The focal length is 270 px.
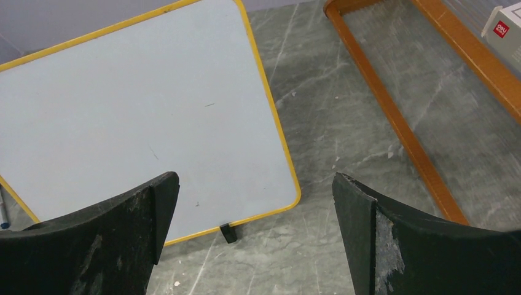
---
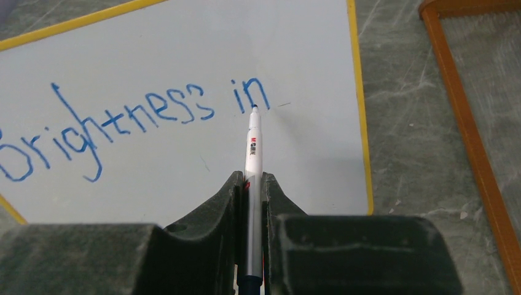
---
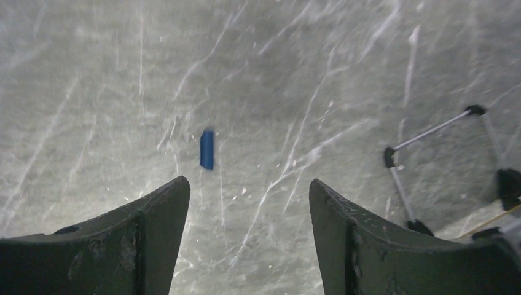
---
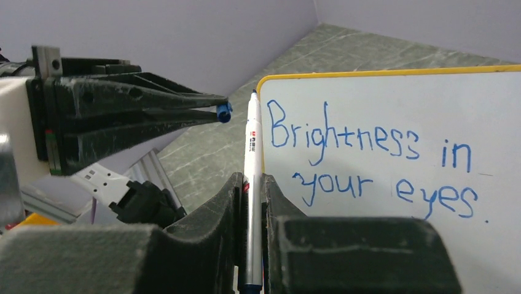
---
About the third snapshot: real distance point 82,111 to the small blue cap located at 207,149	13.1 cm
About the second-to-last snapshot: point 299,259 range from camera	33.2 cm
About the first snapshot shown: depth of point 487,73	25.6 cm
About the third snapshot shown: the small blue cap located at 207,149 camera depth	28.7 cm
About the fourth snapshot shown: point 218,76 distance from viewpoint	82.5 cm
